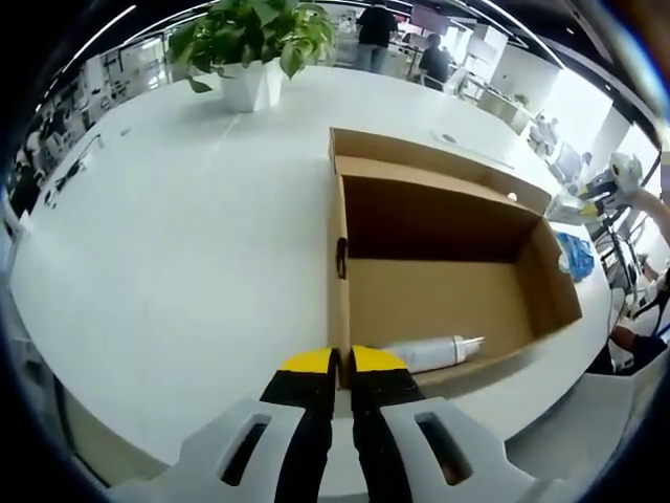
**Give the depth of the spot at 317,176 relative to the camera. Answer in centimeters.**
Its depth is about 29.6 centimeters.

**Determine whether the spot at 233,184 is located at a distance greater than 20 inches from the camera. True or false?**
false

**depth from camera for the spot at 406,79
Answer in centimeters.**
I'd say 229.0 centimeters.

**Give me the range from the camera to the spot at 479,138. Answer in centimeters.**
Estimated at 52.6 centimeters.

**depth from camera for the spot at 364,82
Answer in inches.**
I'd estimate 24.7 inches.

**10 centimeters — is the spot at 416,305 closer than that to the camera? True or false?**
false

